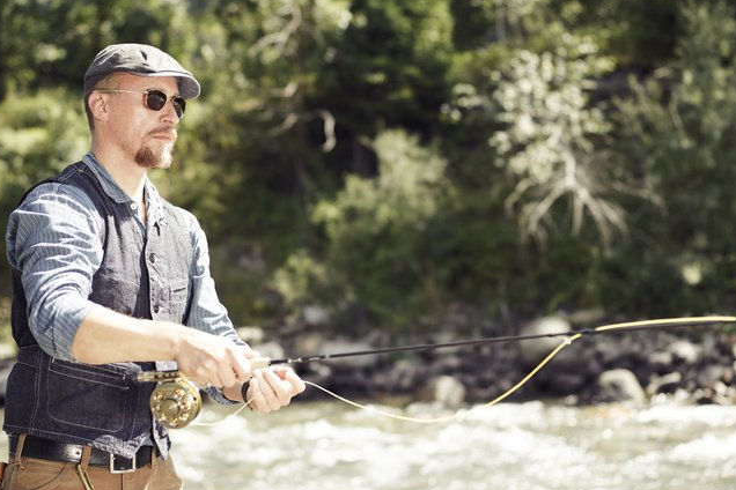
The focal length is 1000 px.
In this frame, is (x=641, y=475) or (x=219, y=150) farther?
(x=219, y=150)

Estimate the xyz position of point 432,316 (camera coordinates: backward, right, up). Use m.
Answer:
(-16.88, 1.08, -1.20)

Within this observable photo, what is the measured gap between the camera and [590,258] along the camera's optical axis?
16164 mm

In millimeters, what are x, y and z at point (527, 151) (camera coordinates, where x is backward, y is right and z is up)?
(-15686, 2487, 1456)

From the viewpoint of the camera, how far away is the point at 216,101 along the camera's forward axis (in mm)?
20674

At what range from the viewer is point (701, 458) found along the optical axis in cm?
921

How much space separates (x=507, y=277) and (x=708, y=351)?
4.26 meters

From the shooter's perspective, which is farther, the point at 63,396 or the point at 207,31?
the point at 207,31

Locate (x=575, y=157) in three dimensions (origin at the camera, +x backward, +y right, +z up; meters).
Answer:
(-15.99, 3.31, 1.39)

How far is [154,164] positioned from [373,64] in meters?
16.9

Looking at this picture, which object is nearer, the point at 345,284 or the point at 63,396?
the point at 63,396

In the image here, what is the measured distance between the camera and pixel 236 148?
21.2 m

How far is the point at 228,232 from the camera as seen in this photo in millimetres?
20865

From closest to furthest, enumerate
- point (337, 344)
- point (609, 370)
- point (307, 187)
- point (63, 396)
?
point (63, 396)
point (609, 370)
point (337, 344)
point (307, 187)

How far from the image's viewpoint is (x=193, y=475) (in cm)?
928

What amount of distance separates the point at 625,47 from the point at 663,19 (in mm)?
1636

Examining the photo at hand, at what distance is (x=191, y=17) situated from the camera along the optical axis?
2558 centimetres

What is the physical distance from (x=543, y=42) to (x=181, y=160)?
25.3ft

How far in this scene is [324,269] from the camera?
17.0 meters

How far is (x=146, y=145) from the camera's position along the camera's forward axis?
8.59 feet

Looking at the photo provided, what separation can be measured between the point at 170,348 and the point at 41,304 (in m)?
0.31

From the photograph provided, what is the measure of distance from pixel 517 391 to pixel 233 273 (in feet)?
22.5

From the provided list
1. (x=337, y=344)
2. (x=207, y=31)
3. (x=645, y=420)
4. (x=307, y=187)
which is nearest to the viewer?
(x=645, y=420)
